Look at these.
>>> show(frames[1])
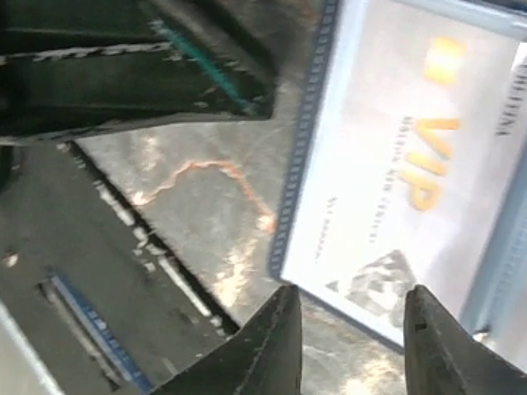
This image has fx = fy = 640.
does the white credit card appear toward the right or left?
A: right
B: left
A
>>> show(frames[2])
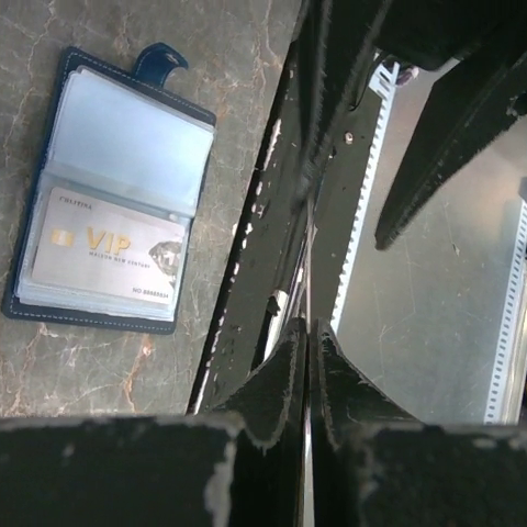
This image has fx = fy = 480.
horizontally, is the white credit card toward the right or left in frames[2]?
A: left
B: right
A
